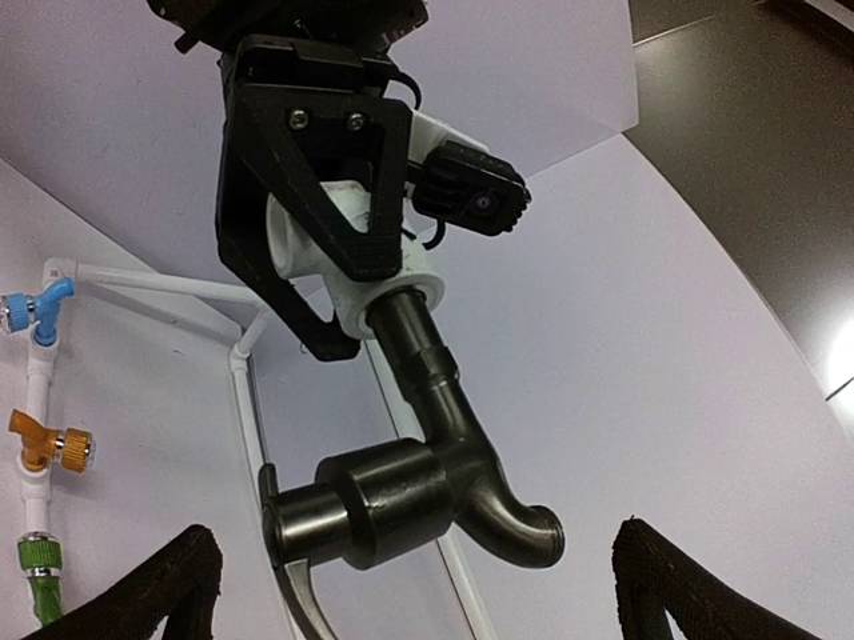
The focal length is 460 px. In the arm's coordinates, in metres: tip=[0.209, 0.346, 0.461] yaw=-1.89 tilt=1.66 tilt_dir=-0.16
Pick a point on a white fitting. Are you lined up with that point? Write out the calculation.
White fitting: at (295, 254)
Going straight down, the gripper lands at: (377, 568)
Offset right in the picture: about -0.068 m
Offset up in the picture: about 0.073 m
Picture right, in the arm's axes = (cos(yaw), sin(yaw)) = (cos(-1.89), sin(-1.89)) = (-0.314, -0.949)
Picture up, in the arm's axes = (-sin(yaw), cos(yaw)) = (0.949, -0.314)
Move = offset right * picture right + offset up * picture up = -0.068 * (-0.314, -0.949) + 0.073 * (0.949, -0.314) = (0.091, 0.042) m
Target = tip + move = (0.209, 0.346) + (0.091, 0.042) = (0.300, 0.388) m
Length of the move = sqrt(0.091^2 + 0.042^2) = 0.100 m
Lined up (within 0.02 m)? 0.100 >= 0.02, so no
